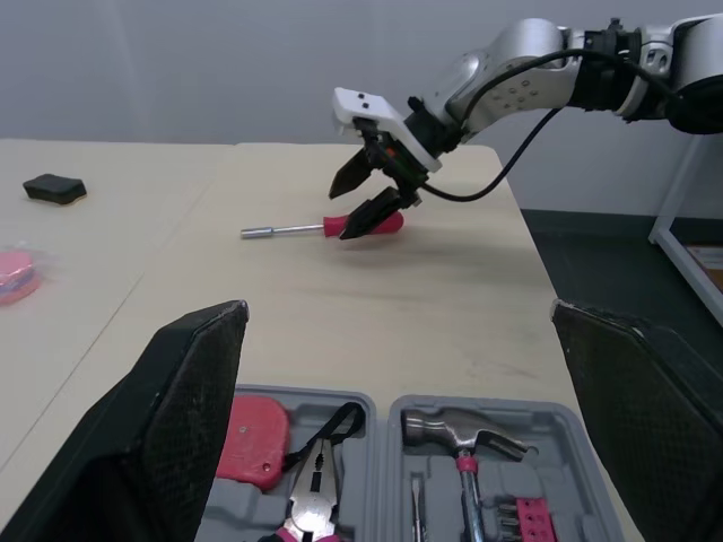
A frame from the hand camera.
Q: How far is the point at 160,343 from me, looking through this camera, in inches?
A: roughly 2.9 inches
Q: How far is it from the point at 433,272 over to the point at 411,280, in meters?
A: roughly 0.024 meters
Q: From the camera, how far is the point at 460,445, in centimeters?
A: roughly 26.1 centimeters
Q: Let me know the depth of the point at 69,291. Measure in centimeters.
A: roughly 40.1 centimeters
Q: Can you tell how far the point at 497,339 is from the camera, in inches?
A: roughly 13.8 inches
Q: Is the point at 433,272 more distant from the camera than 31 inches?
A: nope
